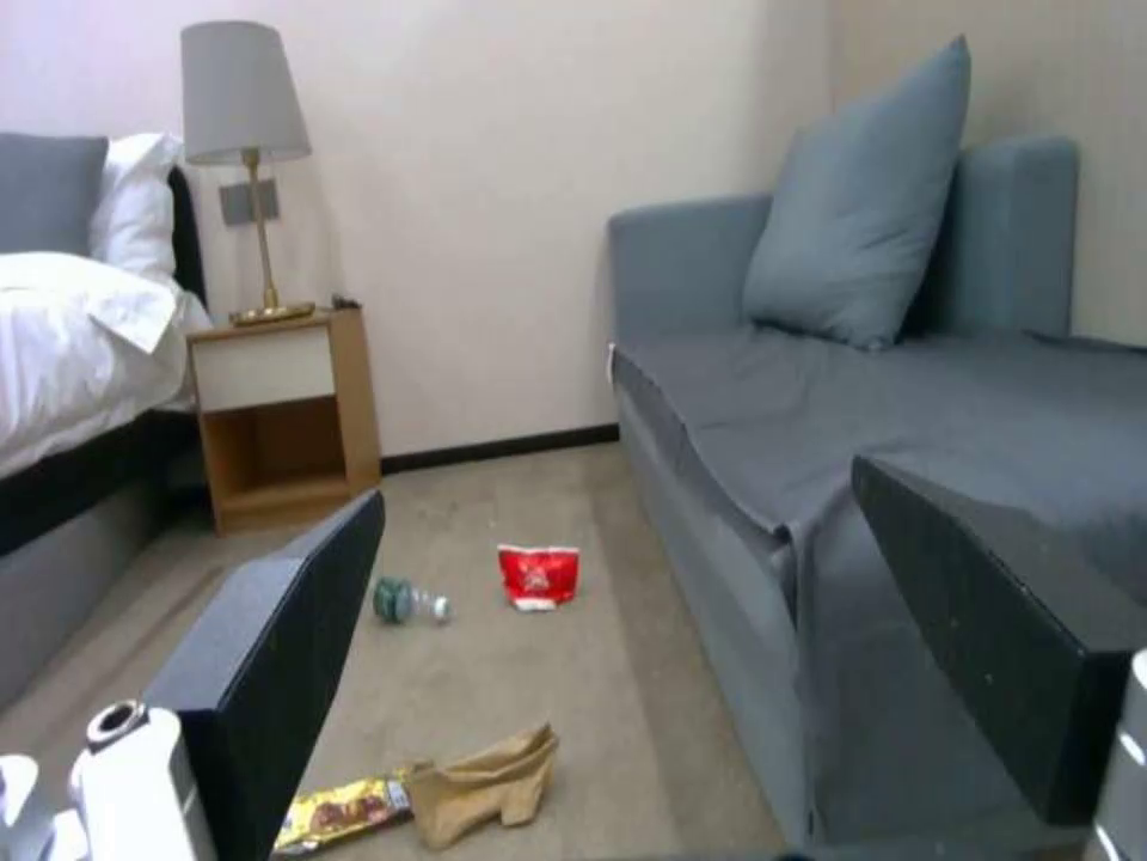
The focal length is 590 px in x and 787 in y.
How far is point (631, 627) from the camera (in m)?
1.052
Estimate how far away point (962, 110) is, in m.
1.131
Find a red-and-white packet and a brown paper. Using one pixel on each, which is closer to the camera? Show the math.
Red-and-white packet: pixel (539, 575), depth ≈ 115.4 cm
Brown paper: pixel (503, 781), depth ≈ 72.1 cm
Compare the depths: 72.1 < 115.4
Closer: brown paper
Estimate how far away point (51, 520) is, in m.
1.199
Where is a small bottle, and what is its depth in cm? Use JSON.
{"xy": [400, 602], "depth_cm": 113.7}
